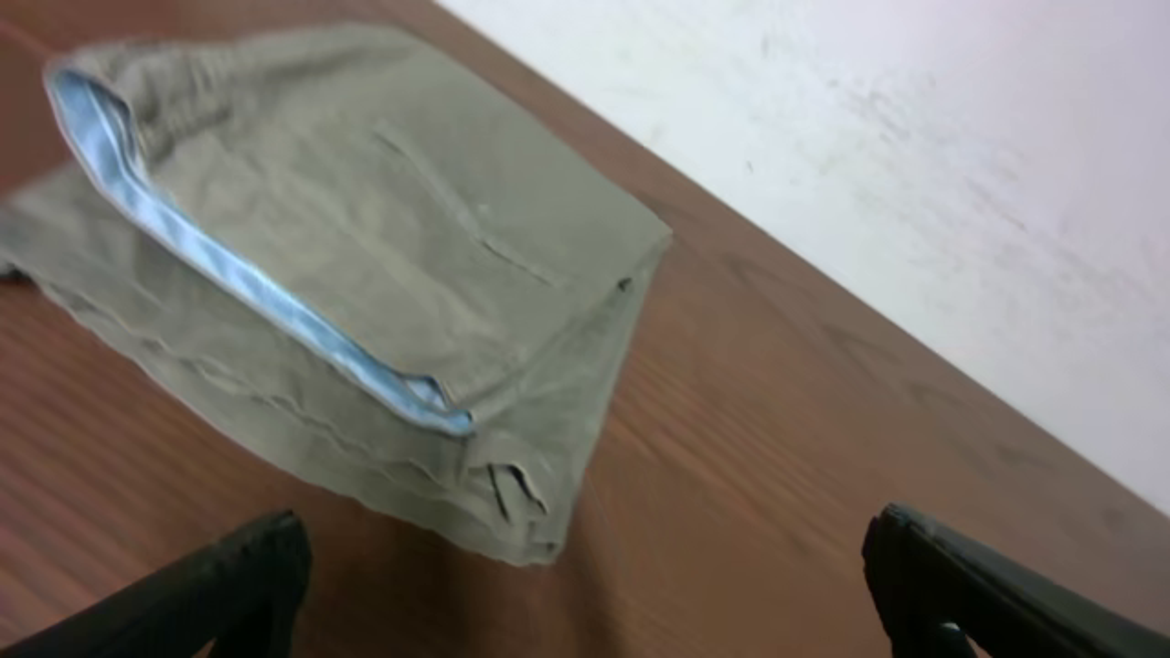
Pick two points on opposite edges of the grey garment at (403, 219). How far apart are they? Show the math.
Actual size ≈ 21.8 cm
Endpoints: (157, 44), (566, 335)
Size in pixels = √((566 − 157)² + (335 − 44)²) = 502 px
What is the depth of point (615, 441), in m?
0.30
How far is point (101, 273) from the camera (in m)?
0.21
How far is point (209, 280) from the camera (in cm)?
23.1
